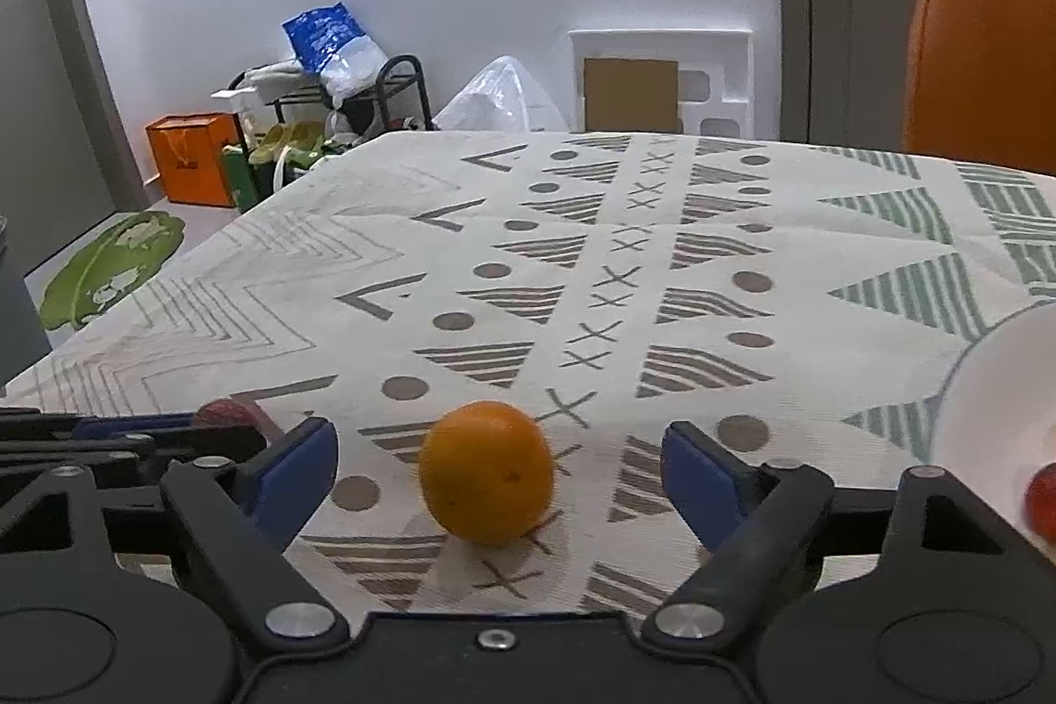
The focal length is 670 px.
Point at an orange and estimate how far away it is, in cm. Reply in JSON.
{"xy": [487, 471], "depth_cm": 18.0}
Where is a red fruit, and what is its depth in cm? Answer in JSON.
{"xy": [229, 415], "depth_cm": 20.4}
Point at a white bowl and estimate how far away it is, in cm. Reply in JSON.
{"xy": [1030, 346], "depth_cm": 17.1}
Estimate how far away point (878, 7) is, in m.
1.25
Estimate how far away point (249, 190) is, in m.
2.15
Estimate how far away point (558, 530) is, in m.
0.19
